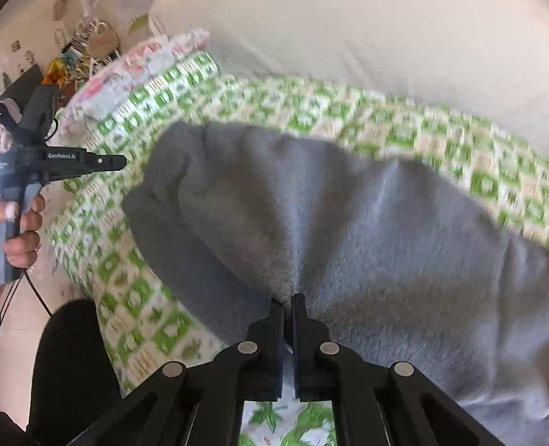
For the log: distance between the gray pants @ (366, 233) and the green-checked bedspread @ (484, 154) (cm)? Close to 24.7 cm.
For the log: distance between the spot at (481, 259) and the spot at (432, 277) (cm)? Close to 5.0 cm.
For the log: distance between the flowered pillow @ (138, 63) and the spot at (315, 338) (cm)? Close to 58.4 cm.
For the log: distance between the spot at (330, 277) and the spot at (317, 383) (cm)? Close to 8.7 cm.
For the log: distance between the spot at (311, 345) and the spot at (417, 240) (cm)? Close to 12.2 cm.
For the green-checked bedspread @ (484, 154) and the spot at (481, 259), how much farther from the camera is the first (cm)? Close to 9.0 cm.
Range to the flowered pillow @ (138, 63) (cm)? The camera is 37.9 cm from the flowered pillow @ (138, 63).
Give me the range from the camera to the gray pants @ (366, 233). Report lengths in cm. I'd estimate 16.2 cm.
